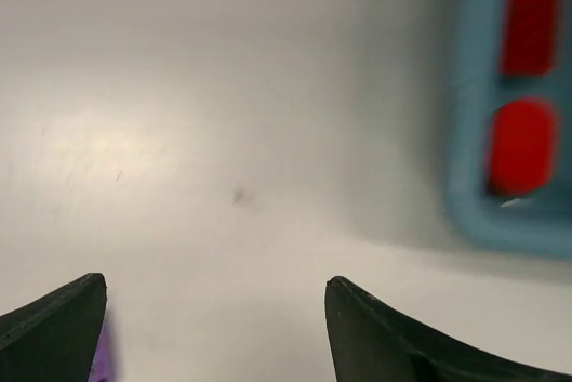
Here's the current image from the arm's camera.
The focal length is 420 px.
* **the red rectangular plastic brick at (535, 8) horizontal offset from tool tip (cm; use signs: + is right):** +21.9
